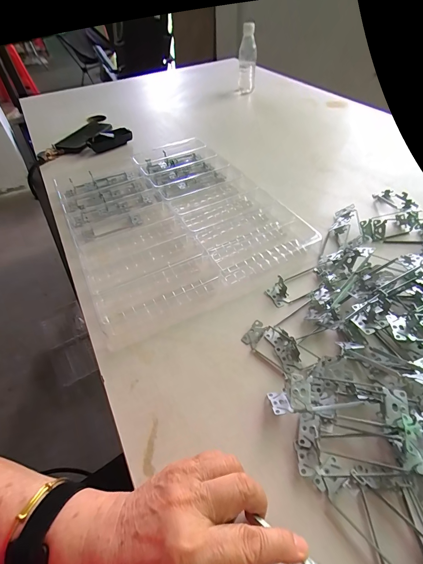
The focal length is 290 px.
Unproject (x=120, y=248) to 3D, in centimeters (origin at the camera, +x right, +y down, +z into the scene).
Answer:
(-15.0, -5.5, 46.8)

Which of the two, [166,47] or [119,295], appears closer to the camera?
[119,295]

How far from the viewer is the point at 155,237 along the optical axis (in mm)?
488

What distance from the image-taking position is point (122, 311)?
0.401 meters

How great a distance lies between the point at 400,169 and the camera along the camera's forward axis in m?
0.598

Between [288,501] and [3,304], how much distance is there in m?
1.451

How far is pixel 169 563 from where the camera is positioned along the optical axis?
18.1 centimetres

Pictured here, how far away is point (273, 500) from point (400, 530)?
102 millimetres

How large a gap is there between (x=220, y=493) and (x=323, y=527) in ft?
0.342

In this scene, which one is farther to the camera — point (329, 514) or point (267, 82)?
point (267, 82)

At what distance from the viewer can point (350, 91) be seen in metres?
1.421

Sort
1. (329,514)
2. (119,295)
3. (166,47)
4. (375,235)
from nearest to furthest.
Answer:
(329,514)
(119,295)
(375,235)
(166,47)

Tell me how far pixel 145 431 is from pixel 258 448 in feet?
0.375

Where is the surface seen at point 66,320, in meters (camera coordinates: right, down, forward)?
(-0.597, 0.160, 1.180)

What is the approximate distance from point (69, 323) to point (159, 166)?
835 millimetres

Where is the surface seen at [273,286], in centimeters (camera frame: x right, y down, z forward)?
(8.9, 0.6, 41.1)

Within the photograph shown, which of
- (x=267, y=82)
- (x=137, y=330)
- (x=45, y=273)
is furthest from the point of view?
(x=45, y=273)

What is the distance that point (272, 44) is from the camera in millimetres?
984

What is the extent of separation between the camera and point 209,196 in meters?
0.561

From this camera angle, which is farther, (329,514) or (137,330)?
(137,330)

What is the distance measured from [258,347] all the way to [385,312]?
0.502 feet

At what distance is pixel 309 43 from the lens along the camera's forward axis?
44.48 inches

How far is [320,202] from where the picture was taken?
54.2cm
